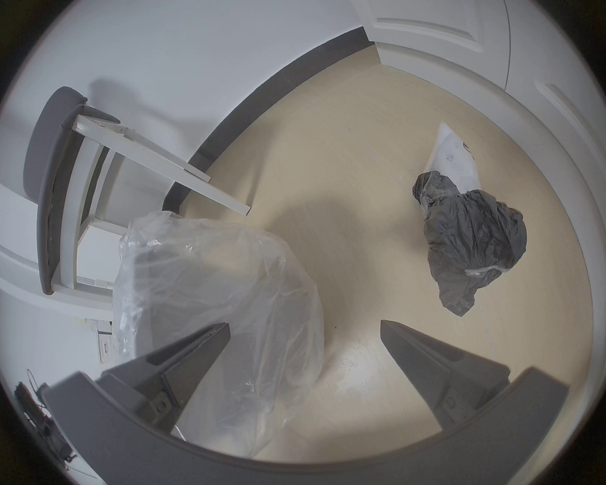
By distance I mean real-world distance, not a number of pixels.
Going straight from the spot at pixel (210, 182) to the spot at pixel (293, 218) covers 50cm.
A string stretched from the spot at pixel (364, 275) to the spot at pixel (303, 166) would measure 27cm.
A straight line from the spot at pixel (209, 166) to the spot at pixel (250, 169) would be 36cm long.
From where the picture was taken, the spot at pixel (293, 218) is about 33cm away.
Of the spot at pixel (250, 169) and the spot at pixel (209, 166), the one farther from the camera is the spot at pixel (209, 166).
